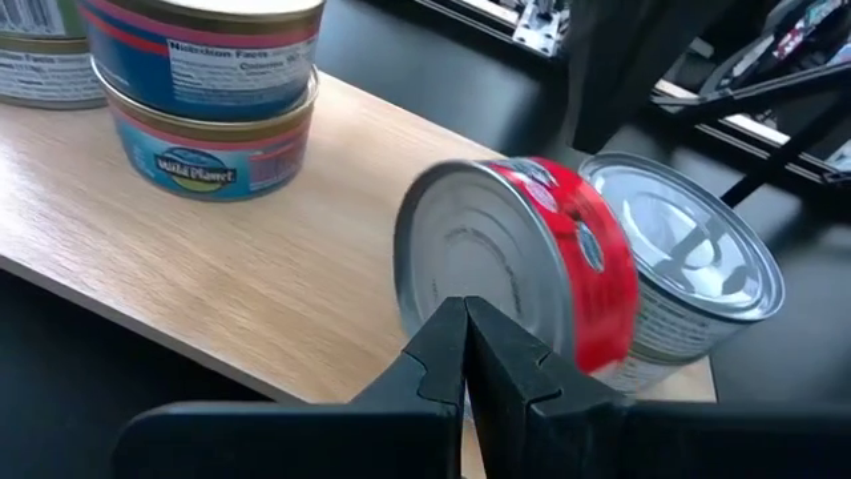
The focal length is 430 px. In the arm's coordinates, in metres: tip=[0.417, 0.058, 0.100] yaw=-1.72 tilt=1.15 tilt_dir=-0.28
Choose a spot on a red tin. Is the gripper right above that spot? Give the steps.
Red tin: pixel (572, 253)
Going straight down, the gripper lands at: (409, 415)
Error right in the picture ≈ 0.019 m
Error up in the picture ≈ 0.008 m
Picture right, in the arm's axes = (cos(yaw), sin(yaw)) = (cos(-1.72), sin(-1.72)) = (-0.149, -0.989)
Picture up, in the arm's axes = (-sin(yaw), cos(yaw)) = (0.989, -0.149)
Move = error right × picture right + error up × picture up = 0.019 × (-0.149, -0.989) + 0.008 × (0.989, -0.149) = (0.005, -0.020) m
New position = tip + move = (0.417, 0.058) + (0.005, -0.020) = (0.422, 0.038) m
Length of the move = √(0.005² + (-0.020)²) = 0.021 m
Lined up (within 0.02 m)? 0.021 ≥ 0.02, so no
